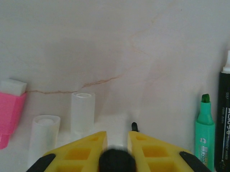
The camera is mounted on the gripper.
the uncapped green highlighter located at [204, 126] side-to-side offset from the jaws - Right by 0.077 m
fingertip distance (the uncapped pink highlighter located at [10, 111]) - 0.065 m
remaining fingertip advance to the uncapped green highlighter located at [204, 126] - 0.027 m
